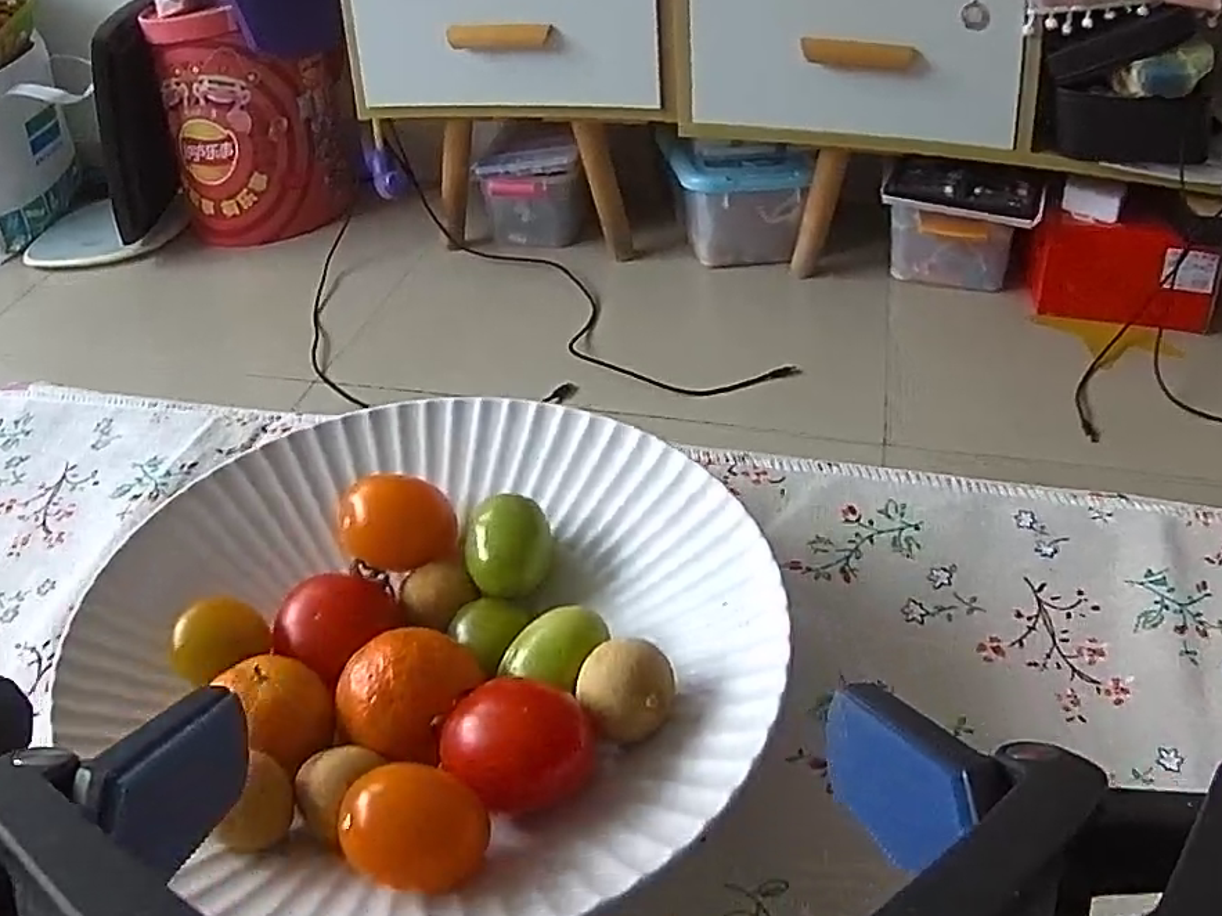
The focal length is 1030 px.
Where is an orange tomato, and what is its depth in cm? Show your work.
Position in the image: (410, 826)
Endpoints: (340, 813), (488, 843)
Apparent span = sqrt((488 - 340)^2 + (843 - 813)^2) = 151 px
Actual span: about 3.3 cm
Depth = focal length * actual span / apparent span = 1030 * 3.3 / 151 = 22.5 cm
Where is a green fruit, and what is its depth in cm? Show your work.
Position in the image: (511, 540)
Endpoints: (509, 494), (509, 598)
Apparent span = 598 - 494 = 104 px
Actual span: about 3.1 cm
Depth = focal length * actual span / apparent span = 1030 * 3.1 / 104 = 30.7 cm
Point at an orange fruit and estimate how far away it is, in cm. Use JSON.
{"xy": [403, 682], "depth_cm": 25.6}
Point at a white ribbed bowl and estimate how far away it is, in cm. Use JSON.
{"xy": [656, 545], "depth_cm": 31.0}
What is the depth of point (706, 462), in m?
0.39
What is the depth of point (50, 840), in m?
0.07
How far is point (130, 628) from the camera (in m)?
0.29
